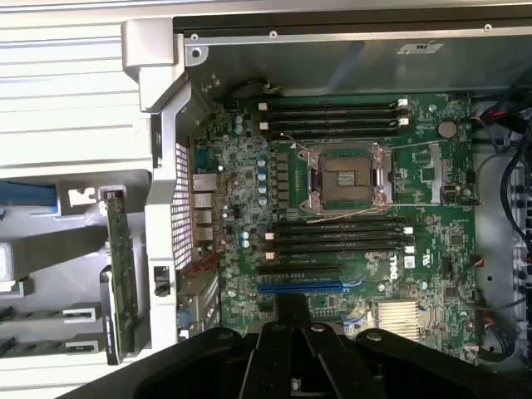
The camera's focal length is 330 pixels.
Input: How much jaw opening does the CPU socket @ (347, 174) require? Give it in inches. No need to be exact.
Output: 3 inches
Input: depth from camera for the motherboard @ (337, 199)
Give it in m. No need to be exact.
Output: 0.36 metres
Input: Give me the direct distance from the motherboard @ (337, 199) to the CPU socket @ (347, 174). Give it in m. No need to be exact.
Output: 0.03 metres
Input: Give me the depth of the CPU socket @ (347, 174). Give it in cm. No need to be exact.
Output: 36 centimetres
